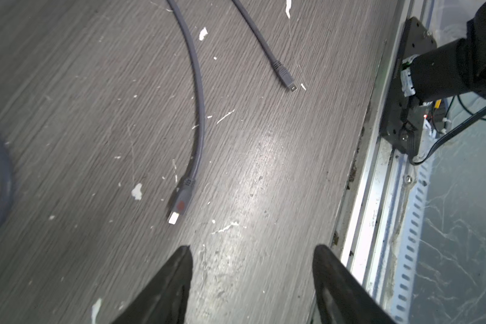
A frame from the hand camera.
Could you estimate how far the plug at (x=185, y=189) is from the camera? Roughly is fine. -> The camera is 0.16 m from the plug at (x=185, y=189).
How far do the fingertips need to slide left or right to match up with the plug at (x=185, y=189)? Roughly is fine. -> Roughly 0.05 m to the left for the plug at (x=185, y=189).
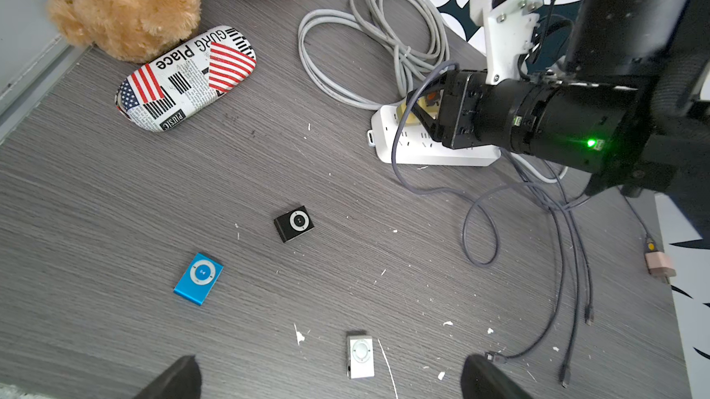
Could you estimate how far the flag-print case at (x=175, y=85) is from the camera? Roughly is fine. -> The camera is 0.28 m from the flag-print case.
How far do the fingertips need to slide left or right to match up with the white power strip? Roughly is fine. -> Roughly 0.13 m to the right for the white power strip.
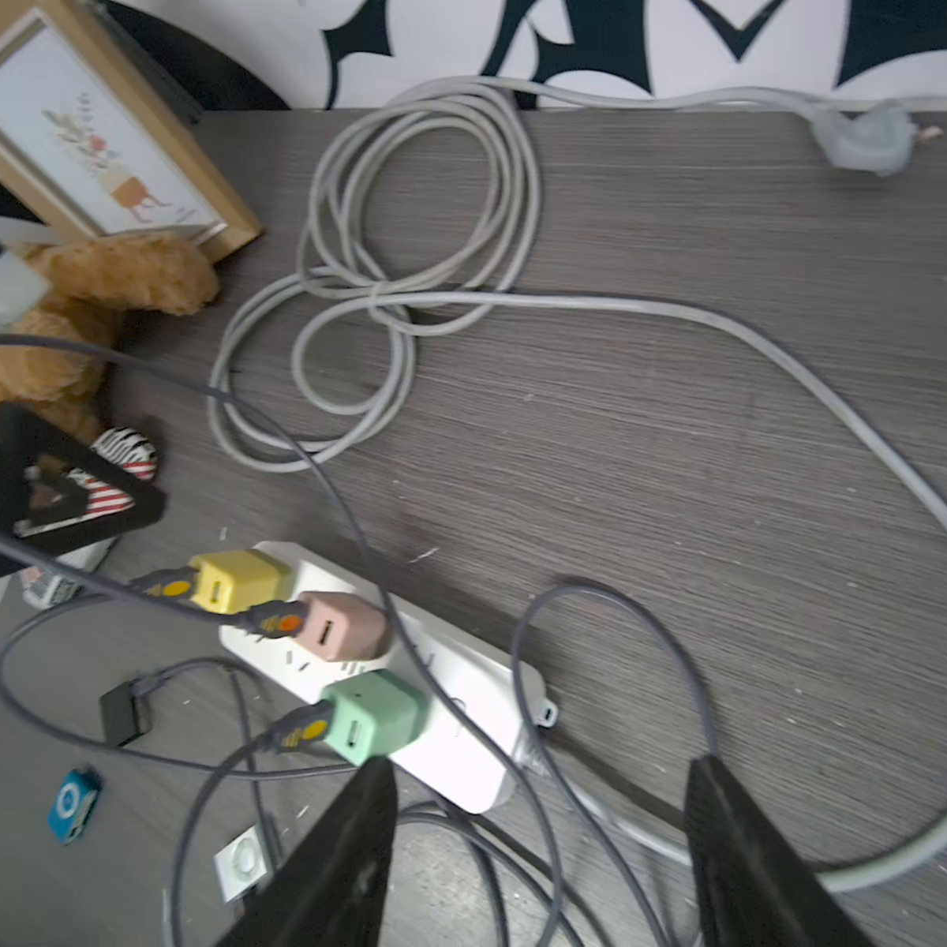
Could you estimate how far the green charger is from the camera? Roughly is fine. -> The camera is 0.27 m from the green charger.
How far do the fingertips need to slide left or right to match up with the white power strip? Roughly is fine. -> Roughly 0.06 m to the left for the white power strip.
